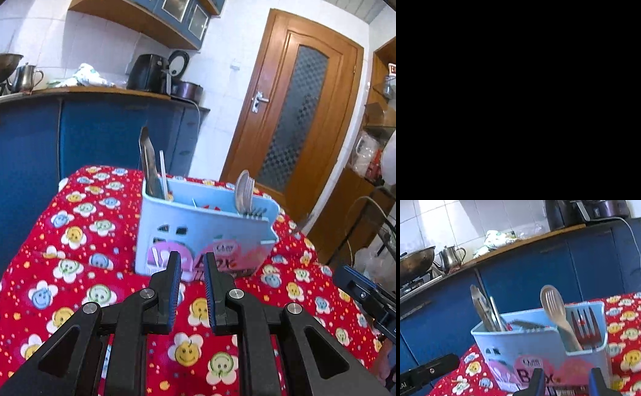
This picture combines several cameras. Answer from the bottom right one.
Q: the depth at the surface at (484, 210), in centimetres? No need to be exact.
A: Roughly 127 centimetres
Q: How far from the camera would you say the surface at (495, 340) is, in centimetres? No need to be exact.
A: Roughly 27 centimetres
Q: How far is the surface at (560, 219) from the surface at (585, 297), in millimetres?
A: Roughly 537 millimetres
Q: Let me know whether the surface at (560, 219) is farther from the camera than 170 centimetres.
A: No
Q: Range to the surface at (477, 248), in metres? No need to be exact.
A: Roughly 1.28 metres
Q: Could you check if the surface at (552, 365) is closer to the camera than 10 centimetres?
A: No
